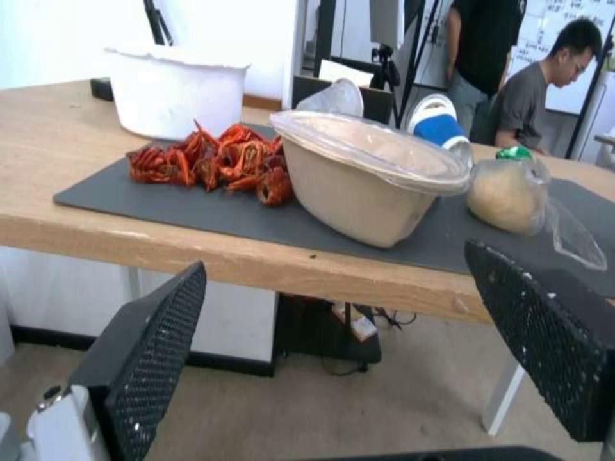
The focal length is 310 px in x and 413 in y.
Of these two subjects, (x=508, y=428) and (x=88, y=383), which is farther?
(x=508, y=428)

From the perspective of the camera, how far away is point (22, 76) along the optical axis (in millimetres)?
798

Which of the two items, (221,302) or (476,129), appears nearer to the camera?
(221,302)

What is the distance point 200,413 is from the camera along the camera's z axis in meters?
0.984

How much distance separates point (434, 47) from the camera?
2266 mm

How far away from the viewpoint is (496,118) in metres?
1.917

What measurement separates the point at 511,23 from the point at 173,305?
2489mm

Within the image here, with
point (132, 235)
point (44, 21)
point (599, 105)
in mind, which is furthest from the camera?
point (599, 105)

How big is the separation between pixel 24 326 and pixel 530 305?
1.447m

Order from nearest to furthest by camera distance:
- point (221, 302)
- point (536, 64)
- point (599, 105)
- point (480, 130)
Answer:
point (221, 302) → point (536, 64) → point (480, 130) → point (599, 105)

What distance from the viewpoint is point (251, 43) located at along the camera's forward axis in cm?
76.6

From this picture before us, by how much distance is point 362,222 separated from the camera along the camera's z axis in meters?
0.269

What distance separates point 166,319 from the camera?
87 millimetres

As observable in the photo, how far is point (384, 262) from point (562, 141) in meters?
3.325

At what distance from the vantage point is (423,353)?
134.1 cm

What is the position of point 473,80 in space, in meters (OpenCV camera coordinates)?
(1.106, -0.775, 2.052)

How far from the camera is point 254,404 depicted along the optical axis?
1039mm

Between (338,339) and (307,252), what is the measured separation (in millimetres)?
1005

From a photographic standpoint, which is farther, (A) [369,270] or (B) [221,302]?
(B) [221,302]

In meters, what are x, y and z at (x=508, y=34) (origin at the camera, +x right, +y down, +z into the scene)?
(1.275, -0.960, 1.946)

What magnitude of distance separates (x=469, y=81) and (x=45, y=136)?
229.3cm

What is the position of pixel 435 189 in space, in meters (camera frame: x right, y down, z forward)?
(0.095, -0.026, 0.229)

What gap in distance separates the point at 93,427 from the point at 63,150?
412 mm
